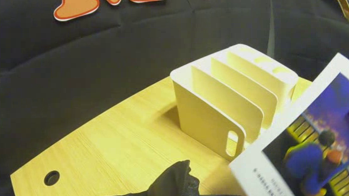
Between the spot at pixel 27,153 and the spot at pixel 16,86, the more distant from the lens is the spot at pixel 27,153.
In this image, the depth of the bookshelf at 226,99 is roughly four hundred ninety-one millimetres.
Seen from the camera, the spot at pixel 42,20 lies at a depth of three hundred seventy-nine millimetres.
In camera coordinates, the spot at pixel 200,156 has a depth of four hundred eighty-four millimetres.
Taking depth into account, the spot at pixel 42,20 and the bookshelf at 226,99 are five hundred eight millimetres apart.
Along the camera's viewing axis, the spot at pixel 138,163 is four hundred seventy-nine millimetres out.
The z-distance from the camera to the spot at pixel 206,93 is five hundred thirty-seven millimetres.
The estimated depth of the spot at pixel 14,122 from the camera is four hundred thirty-one millimetres.
